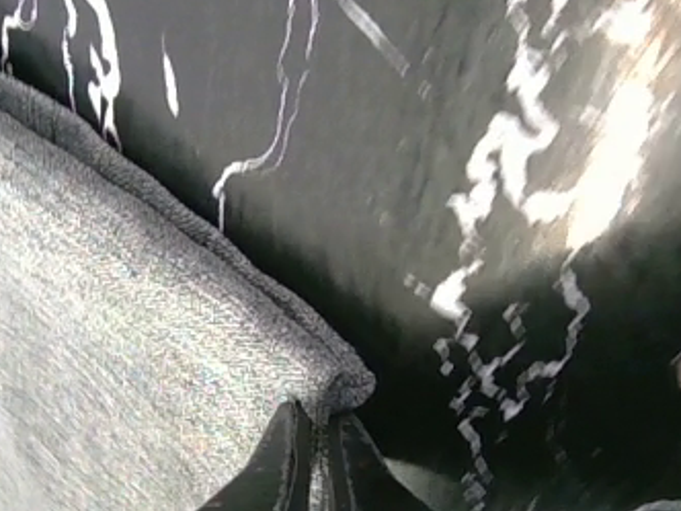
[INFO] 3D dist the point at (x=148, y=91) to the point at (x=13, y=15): 1.9 in.
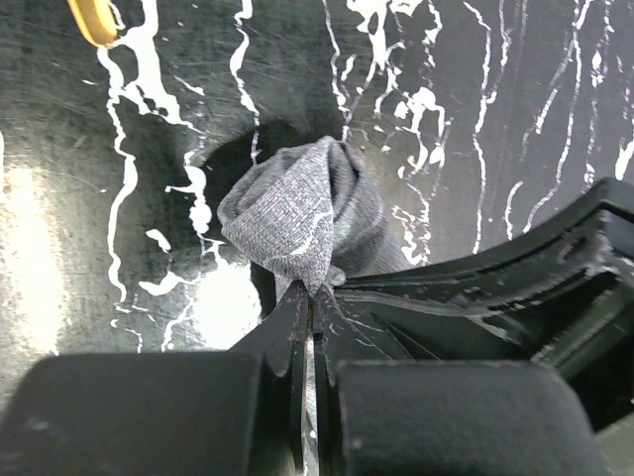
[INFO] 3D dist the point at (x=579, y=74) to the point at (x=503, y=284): 8.0 in.
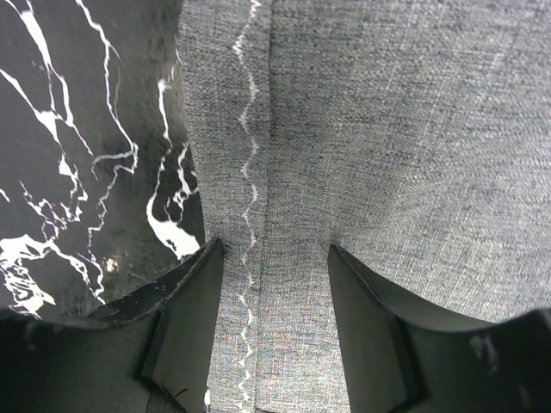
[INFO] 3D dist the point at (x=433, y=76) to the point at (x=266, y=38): 2.3 in.
